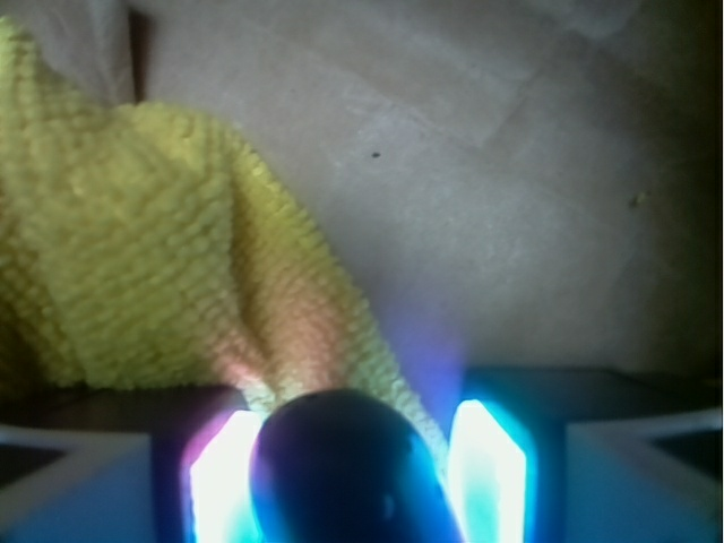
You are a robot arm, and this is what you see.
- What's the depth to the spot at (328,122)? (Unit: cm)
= 6.2
